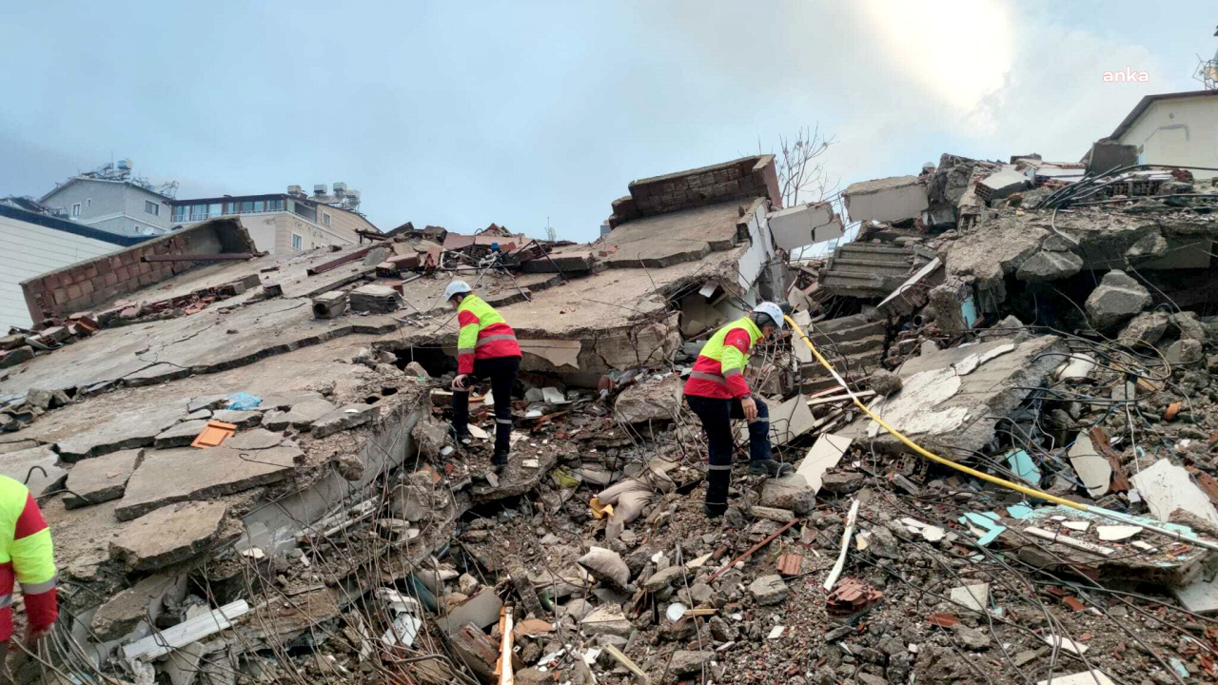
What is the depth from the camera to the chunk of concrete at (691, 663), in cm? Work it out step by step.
Opposite edges: (669, 660), (711, 660)
Real span across the line of sight: about 21.7 cm
Span in pixels = 711 - 669 = 42 px
Focal length: about 680 px
Depth = focal length * real span / span in pixels = 680 * 21.7 / 42 = 351.3 cm
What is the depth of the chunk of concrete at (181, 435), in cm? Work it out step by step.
Opposite edges: (153, 445), (207, 421)
Real span across the line of sight: about 39.1 cm
Span in pixels = sqrt((207 - 153)^2 + (445 - 421)^2) = 59 px
Depth = focal length * real span / span in pixels = 680 * 39.1 / 59 = 450.6 cm
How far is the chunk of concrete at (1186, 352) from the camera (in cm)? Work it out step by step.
Opposite edges: (1163, 354), (1203, 354)
Real span across the line of sight: about 30.0 cm
Span in pixels = 1203 - 1163 = 40 px
Depth = focal length * real span / span in pixels = 680 * 30.0 / 40 = 510.0 cm
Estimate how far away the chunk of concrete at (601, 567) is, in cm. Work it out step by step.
Opposite edges: (579, 557), (629, 583)
Real span across the line of sight: about 36.2 cm
Span in pixels = sqrt((629 - 579)^2 + (583 - 557)^2) = 56 px
Depth = focal length * real span / span in pixels = 680 * 36.2 / 56 = 439.6 cm
